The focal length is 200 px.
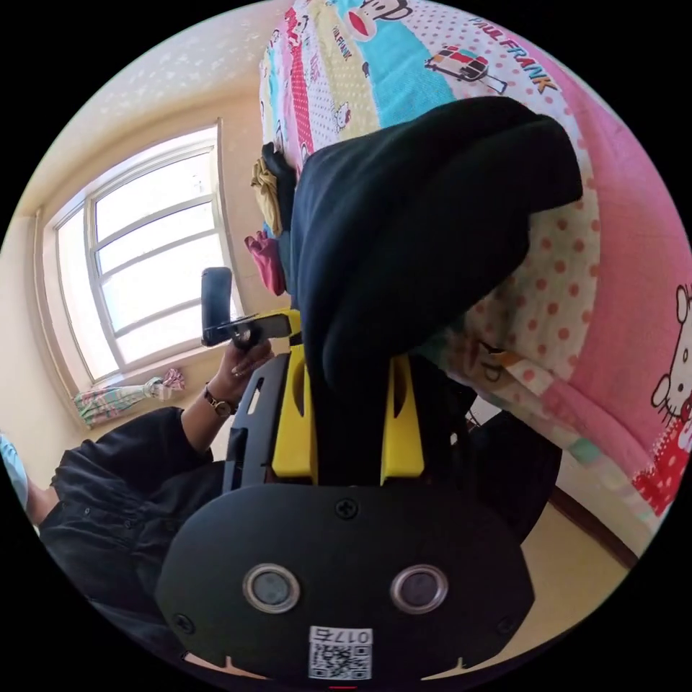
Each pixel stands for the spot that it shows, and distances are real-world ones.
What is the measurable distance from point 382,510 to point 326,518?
15mm

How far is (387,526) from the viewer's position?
0.040 meters

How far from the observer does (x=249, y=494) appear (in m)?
0.045

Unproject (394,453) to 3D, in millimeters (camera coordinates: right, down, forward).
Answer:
(17, 35, 64)

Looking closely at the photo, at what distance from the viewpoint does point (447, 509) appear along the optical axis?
42 mm

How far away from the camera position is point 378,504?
4.5 centimetres

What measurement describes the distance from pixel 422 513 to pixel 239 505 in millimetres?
51

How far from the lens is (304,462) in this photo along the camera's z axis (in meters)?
0.061

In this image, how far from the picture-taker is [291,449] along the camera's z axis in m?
0.065

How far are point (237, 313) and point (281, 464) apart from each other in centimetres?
179.8

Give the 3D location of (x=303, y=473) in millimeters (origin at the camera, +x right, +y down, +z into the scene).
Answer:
(-14, 40, 59)

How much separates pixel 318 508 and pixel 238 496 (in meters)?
0.024

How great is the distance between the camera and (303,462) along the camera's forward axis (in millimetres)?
61

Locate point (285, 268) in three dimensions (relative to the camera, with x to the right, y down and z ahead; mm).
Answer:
(-255, -348, 767)

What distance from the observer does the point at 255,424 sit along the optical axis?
7.2 centimetres

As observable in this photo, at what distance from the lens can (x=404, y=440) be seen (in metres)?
0.068
